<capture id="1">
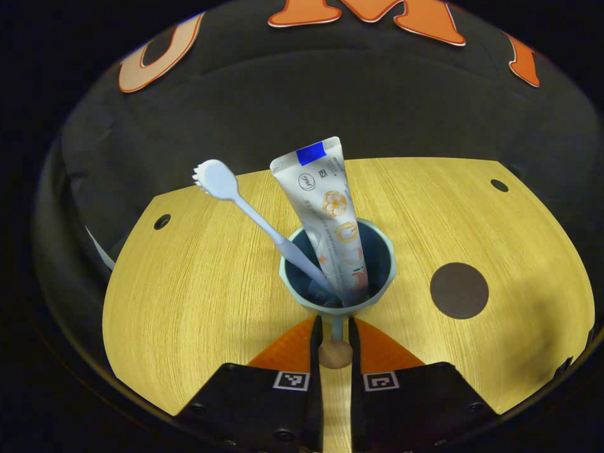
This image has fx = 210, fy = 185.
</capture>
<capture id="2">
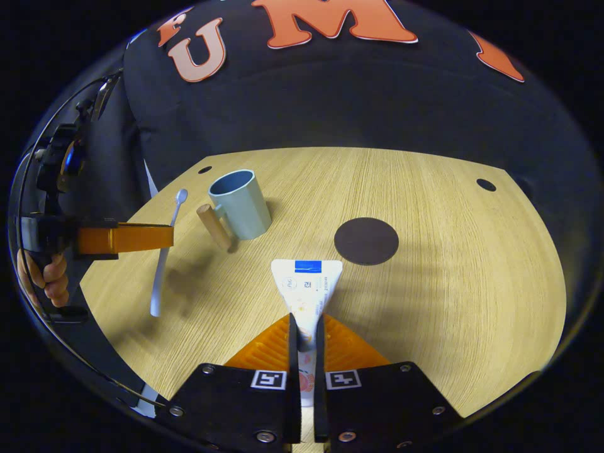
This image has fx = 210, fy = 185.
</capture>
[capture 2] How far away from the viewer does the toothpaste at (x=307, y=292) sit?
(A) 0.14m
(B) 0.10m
A
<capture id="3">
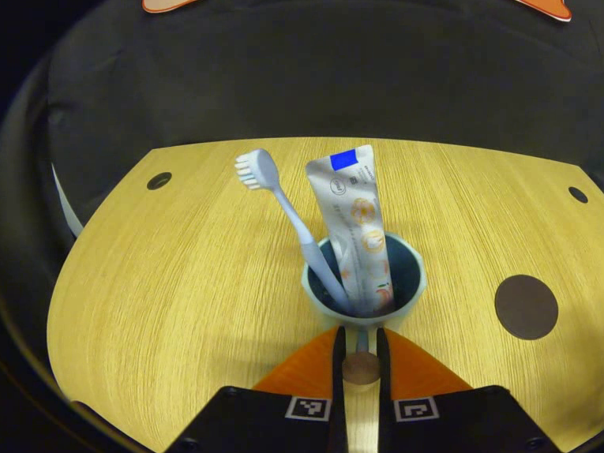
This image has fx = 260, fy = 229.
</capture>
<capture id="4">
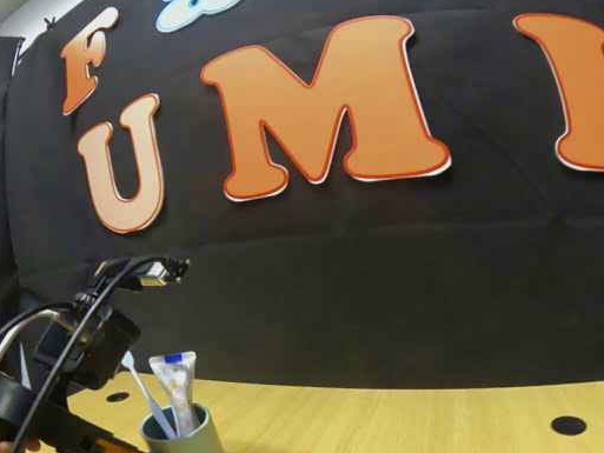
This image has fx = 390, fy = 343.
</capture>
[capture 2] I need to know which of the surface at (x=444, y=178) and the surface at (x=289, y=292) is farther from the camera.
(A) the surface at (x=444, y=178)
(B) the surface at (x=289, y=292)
A
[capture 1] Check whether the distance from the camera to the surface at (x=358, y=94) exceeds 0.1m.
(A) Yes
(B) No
A
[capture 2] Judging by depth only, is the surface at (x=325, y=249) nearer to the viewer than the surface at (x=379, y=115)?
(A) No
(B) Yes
B
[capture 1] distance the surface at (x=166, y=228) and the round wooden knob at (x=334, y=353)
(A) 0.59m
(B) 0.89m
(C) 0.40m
C
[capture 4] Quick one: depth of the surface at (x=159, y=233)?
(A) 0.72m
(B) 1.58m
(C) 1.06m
A
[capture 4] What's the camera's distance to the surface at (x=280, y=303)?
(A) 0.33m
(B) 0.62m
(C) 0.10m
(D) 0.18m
B
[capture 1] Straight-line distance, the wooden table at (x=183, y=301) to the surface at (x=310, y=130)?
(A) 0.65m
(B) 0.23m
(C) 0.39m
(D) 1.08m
C
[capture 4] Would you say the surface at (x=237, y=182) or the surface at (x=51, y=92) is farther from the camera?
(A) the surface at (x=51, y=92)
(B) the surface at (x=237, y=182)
A
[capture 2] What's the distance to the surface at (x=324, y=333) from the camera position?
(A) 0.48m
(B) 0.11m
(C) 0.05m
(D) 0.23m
B
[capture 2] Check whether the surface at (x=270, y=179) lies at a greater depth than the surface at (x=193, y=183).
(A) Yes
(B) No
B
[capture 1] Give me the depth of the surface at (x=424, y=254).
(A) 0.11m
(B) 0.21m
B
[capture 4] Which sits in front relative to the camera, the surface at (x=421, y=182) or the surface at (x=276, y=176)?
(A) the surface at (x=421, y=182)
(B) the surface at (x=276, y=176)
A
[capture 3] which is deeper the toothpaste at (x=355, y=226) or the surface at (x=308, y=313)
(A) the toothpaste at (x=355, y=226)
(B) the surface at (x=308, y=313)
B
